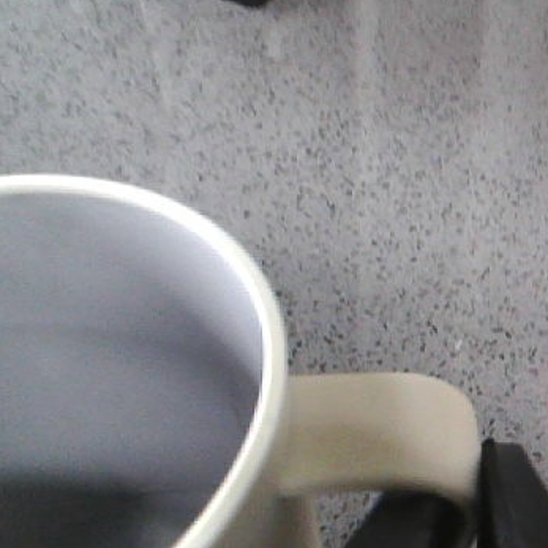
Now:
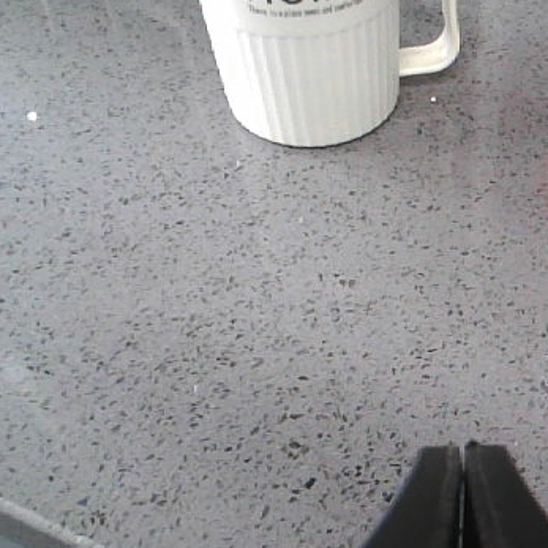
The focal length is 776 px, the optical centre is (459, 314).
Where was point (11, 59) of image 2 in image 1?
out of view
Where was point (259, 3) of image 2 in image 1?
out of view
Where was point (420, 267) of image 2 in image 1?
out of view
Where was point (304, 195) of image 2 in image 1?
out of view
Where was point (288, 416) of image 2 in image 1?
out of view
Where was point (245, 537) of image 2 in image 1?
out of view
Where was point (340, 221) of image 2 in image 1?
out of view
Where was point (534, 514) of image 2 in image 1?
on the gripper
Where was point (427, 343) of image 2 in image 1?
out of view
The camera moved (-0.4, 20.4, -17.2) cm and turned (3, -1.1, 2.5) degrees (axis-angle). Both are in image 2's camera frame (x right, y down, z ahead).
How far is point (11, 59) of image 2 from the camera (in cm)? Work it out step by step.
Same point in image 1: out of view, so can't triangulate
Depth ≈ 35.5 cm
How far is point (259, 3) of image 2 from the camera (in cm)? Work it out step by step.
Same point in image 1: out of view, so can't triangulate
Depth ≈ 27.9 cm
